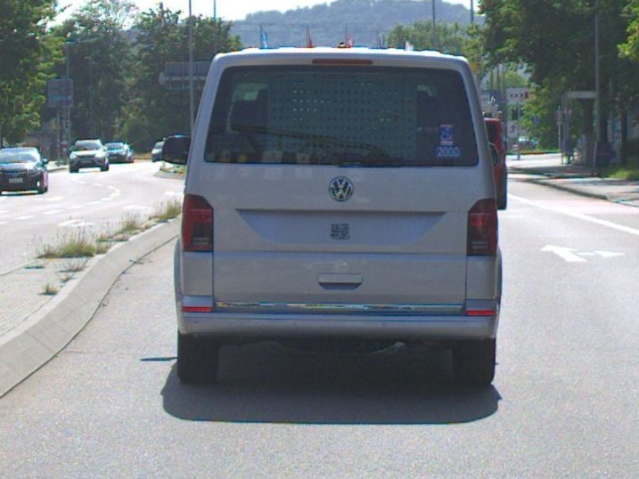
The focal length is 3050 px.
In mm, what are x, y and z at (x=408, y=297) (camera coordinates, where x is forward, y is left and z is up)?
(16271, -474, -306)

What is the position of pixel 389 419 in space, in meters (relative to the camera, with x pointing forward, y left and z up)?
(16.04, -0.37, -0.94)

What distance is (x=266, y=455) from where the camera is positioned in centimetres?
1419

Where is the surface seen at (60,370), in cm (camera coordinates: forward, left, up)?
(1839, 156, -79)

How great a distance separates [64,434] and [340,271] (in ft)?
6.32

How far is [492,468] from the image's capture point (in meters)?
13.7

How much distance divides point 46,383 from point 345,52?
2.78 meters

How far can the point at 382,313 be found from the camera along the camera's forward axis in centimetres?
1628

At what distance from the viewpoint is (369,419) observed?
52.6 ft

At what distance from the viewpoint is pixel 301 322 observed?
16.3 metres

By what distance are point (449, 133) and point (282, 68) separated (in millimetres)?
966

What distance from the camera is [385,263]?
16250mm

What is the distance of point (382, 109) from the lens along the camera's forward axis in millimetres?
16291

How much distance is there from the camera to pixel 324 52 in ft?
54.5

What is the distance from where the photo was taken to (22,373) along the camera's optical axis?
17.5 meters
